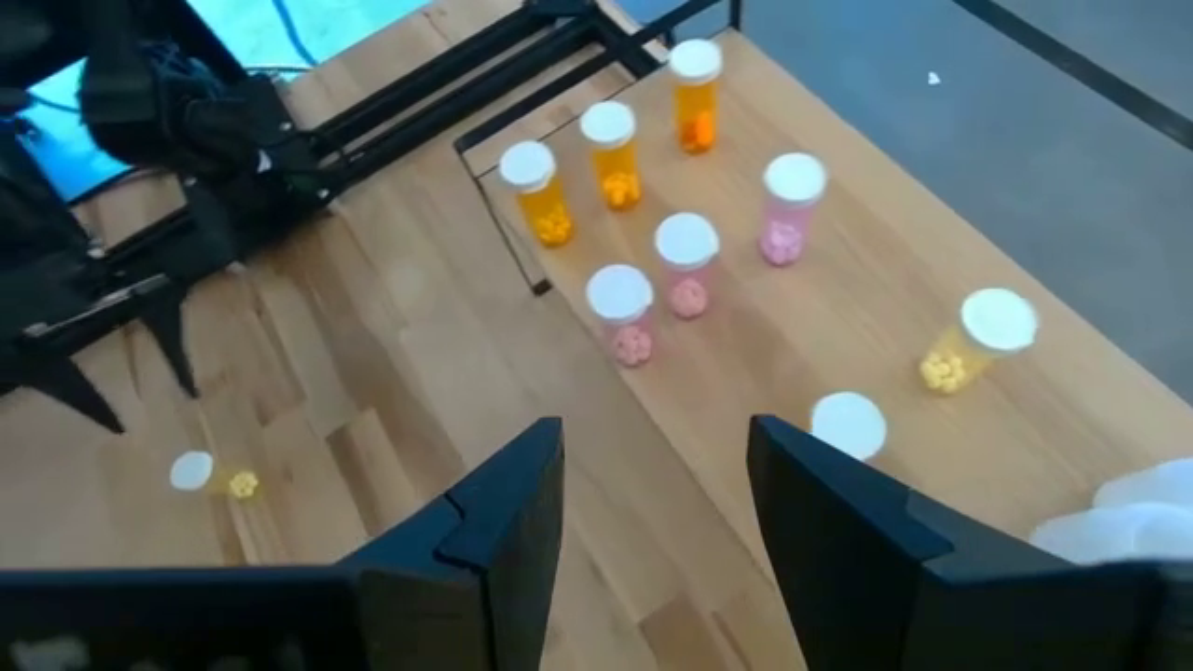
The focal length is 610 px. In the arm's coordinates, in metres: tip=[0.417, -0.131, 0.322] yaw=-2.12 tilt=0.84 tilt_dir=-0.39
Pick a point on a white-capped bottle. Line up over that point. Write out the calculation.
White-capped bottle: pixel (849, 427)
Going straight down, the gripper lands at: (708, 586)
Offset right in the image: about 0.059 m
Offset up in the image: about 0.038 m
Image right, in the arm's axes = (cos(yaw), sin(yaw)) = (cos(-2.12), sin(-2.12)) = (-0.522, -0.853)
Image up, in the arm's axes = (-sin(yaw), cos(yaw)) = (0.853, -0.522)
Move = offset right * image right + offset up * image up = 0.059 * (-0.522, -0.853) + 0.038 * (0.853, -0.522) = (0.002, -0.070) m
Target = tip + move = (0.417, -0.131) + (0.002, -0.070) = (0.419, -0.201) m
Length of the move = sqrt(0.002^2 + (-0.070)^2) = 0.070 m
Lined up already (within 0.02 m)? 0.070 >= 0.02, so no
